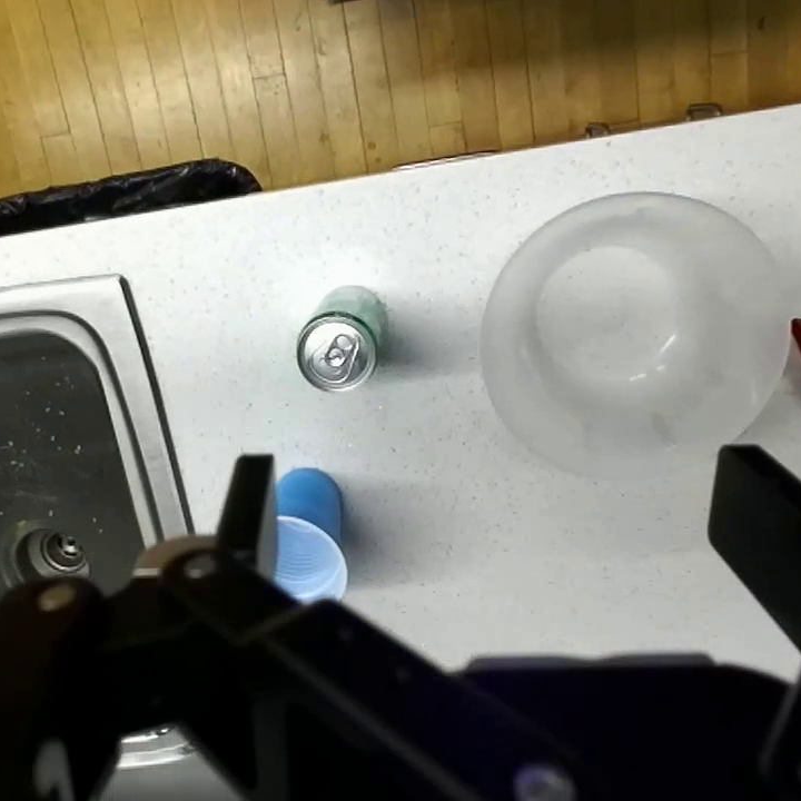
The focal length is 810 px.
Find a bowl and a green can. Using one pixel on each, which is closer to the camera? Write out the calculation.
Bowl: pixel (629, 335), depth ~ 62.6 cm
Green can: pixel (343, 335), depth ~ 54.2 cm
Depths: 54.2 < 62.6
Closer to the camera: green can
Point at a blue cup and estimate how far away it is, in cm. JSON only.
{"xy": [310, 535], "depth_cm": 58.0}
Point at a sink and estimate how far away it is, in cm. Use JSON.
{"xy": [139, 438], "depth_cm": 69.7}
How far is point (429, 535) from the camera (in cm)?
70.2
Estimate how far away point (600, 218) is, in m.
0.586
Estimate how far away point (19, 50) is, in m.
1.456
